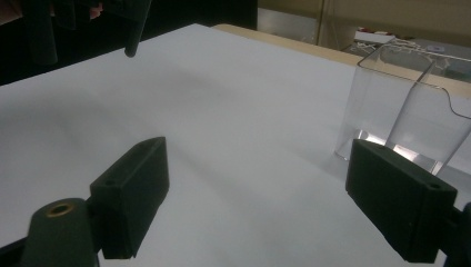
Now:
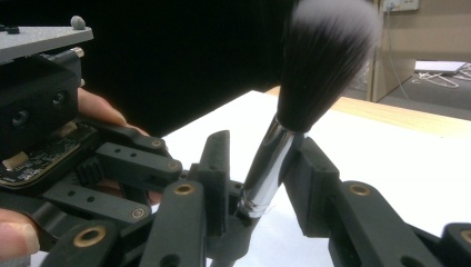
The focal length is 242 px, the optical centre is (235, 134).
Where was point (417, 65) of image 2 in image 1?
[356, 34]
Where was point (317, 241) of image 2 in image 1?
[224, 116]
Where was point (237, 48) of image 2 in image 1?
out of view
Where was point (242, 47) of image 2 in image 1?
out of view
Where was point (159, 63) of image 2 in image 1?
out of view
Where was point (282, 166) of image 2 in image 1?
out of view
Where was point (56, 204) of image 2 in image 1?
out of view
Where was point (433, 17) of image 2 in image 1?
out of view
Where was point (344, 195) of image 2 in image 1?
on the gripper
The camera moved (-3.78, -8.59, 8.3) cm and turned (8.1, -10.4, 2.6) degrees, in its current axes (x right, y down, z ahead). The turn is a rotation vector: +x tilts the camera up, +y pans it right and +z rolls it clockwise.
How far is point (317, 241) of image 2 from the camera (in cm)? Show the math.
In image 1: (224, 116)
Lens distortion: small
Without the rotation = (224, 116) rotated by (-8.1, 10.4, -2.6) degrees = (268, 150)
Shift in y = 150 − 241 = -91 px
Pixels from centre = 150 − 134 = 16 px
Depth = (focal length × move down − pixels from centre × move ahead) / shift = (242 × (-8.59) − 16 × 8.3) / (-91) = (-2078.78 − 132.8) / (-91) = -2211.58 / (-91) = 24.3 cm
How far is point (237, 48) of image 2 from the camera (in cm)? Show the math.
In image 1: out of view, so can't triangulate
Depth by eye ≈ 128.4 cm
